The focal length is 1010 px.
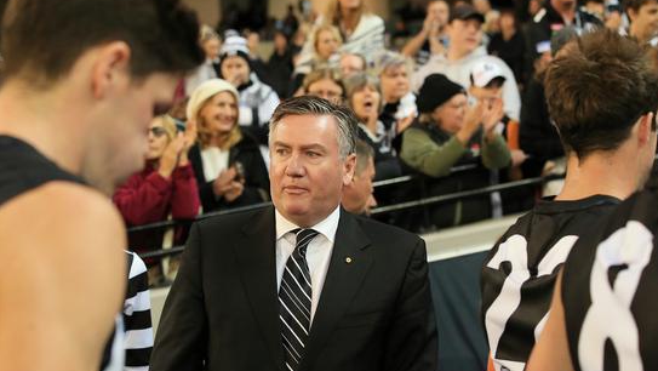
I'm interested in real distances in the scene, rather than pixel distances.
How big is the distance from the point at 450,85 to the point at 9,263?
16.2ft

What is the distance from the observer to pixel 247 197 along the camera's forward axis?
19.1 ft

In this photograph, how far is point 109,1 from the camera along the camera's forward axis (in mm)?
1681

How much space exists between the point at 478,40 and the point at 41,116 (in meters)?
6.51

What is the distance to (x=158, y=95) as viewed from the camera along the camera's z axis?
175cm

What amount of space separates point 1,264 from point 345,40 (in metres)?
7.18

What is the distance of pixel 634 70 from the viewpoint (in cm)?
273

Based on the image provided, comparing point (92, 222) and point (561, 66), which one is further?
point (561, 66)

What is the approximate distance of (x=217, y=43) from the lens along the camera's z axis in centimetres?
983

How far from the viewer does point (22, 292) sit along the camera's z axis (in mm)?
1466

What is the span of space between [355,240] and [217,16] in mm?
20707

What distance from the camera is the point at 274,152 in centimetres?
363

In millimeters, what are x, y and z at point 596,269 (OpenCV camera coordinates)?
(524, 165, 1976)

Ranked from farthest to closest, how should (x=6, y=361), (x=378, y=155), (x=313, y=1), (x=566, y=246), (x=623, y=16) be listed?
(x=313, y=1), (x=623, y=16), (x=378, y=155), (x=566, y=246), (x=6, y=361)

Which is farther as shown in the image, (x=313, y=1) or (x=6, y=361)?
(x=313, y=1)

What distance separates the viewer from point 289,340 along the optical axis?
332 cm

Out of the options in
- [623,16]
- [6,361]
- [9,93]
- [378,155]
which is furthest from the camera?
[623,16]

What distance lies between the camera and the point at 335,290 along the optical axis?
3356 mm

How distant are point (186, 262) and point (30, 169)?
1876 millimetres

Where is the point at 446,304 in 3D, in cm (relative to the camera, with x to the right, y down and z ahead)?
(58, 58, 496)

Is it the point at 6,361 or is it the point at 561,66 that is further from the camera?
the point at 561,66

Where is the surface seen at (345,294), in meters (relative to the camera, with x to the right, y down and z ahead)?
(0.06, 0.36, 3.35)

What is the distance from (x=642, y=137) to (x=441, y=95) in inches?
138
